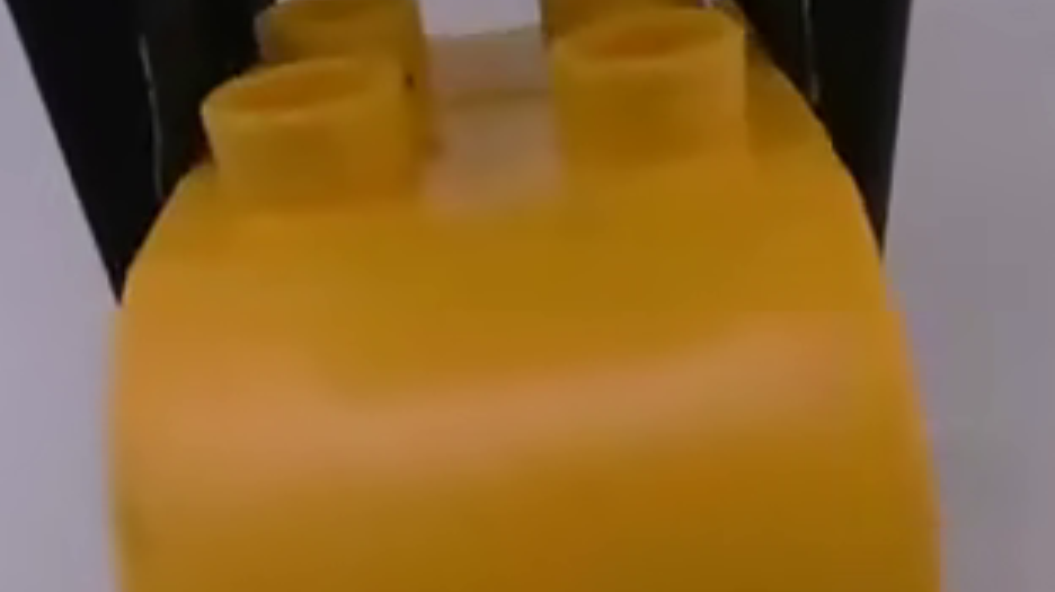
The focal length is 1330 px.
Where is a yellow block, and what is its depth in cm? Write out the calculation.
Location: (522, 475)
Edge pixels: (113, 440), (899, 322)
Apparent span = √((899 - 113)² + (440 - 322)²) = 795 px
True span ≈ 3.3 cm
Distance from the camera = focal length × true span / apparent span = 1330 × 3.3 / 795 = 5.5 cm
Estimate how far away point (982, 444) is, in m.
0.140
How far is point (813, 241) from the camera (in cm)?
5.8
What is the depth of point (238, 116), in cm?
6.2
